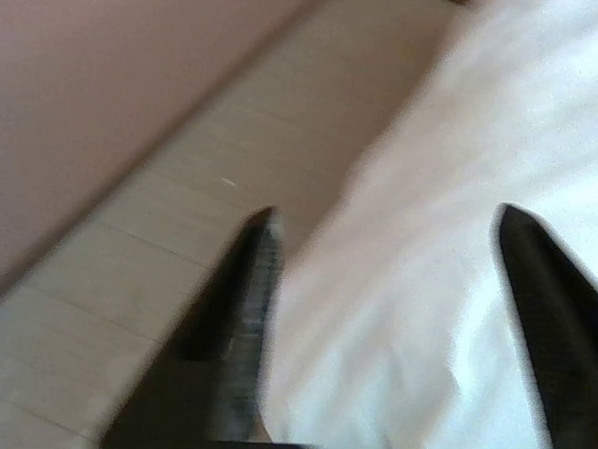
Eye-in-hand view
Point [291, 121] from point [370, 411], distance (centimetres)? about 114.5 centimetres
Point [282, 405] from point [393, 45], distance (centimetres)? about 169.1 centimetres
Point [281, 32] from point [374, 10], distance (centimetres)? about 59.6 centimetres
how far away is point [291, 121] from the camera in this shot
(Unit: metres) about 1.452 metres
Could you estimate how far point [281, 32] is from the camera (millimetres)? about 1659 millimetres
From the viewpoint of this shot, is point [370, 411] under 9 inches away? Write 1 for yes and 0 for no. 0
